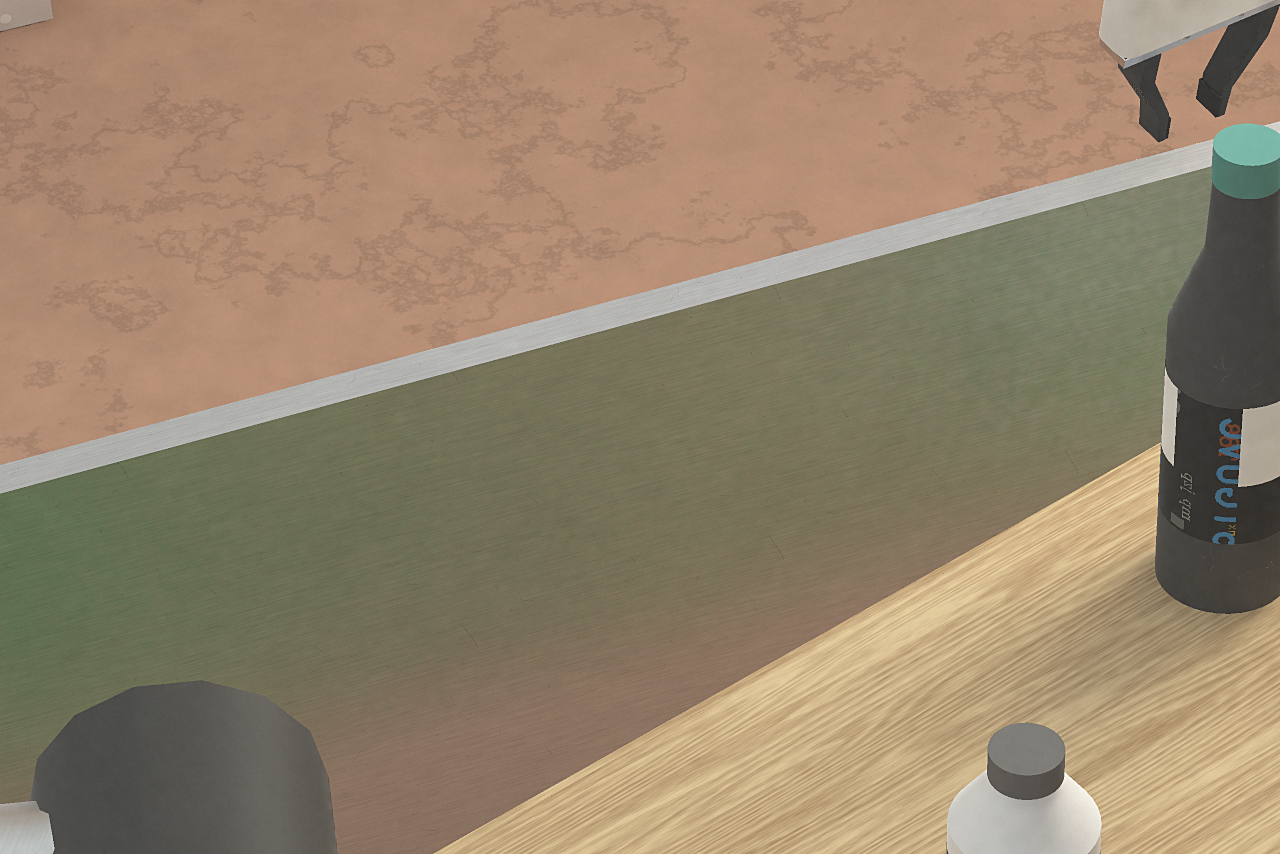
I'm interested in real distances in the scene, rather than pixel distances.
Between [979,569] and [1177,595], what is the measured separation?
3.50 inches

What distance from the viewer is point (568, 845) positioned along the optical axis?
199.2cm

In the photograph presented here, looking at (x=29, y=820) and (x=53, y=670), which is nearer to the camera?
(x=29, y=820)

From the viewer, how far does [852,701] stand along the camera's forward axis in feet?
6.748

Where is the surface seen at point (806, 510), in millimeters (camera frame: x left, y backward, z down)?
(-83, -2383, 42)

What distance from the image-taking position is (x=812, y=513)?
2.386 metres

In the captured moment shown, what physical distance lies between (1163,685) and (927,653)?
0.339 ft

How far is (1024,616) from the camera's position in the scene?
209.7 centimetres

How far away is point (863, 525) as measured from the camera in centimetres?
240.4

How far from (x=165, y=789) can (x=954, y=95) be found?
2.681 m

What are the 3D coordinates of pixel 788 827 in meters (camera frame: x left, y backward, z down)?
(-0.062, -1.997, 0.168)

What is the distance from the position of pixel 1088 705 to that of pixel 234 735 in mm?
611

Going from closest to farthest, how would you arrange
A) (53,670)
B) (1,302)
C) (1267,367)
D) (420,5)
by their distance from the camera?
(1267,367), (53,670), (1,302), (420,5)

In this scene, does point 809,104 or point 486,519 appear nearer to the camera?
point 486,519

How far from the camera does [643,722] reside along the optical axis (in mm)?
2426

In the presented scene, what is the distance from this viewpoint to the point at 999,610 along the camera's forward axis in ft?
6.891

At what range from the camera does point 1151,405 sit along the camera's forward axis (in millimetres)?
2433
